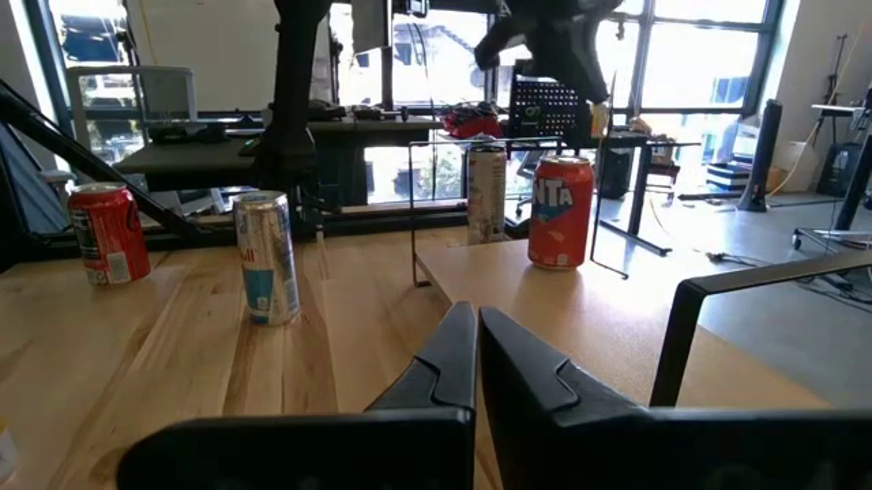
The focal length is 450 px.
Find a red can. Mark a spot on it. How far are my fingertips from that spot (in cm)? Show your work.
Where the fingertips would meet: at (488, 324), depth ≈ 10.9 cm
Red can: at (104, 213), depth ≈ 51.0 cm
Forward = object depth − fingertip depth = 51.0 − 10.9 = 40.1 cm
Right of the fingertips ≈ -40.7 cm
Down from the fingertips ≈ -6.0 cm
Straight-line distance = √(forward² + right² + down²) = √(40.1² + (-40.7)² + (-6.0)²) = 57.4 cm
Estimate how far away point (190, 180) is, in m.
1.00
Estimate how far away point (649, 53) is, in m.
4.25
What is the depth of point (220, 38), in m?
3.03
